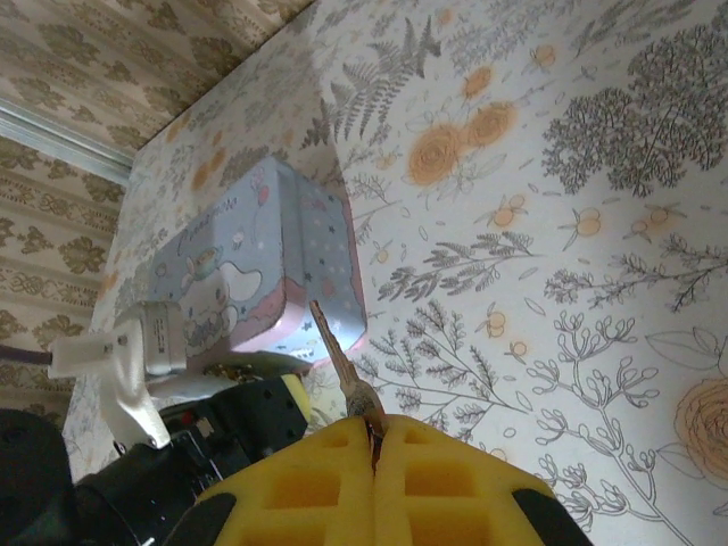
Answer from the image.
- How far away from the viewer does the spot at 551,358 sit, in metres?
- Around 0.21 m.
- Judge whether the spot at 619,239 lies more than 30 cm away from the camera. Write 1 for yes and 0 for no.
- 0
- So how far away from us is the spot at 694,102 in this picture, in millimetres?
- Around 205 mm.
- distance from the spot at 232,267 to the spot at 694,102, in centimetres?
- Around 27 cm.
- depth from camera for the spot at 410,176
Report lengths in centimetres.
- Around 32 cm.
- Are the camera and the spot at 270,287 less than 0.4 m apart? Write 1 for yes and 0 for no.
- 1
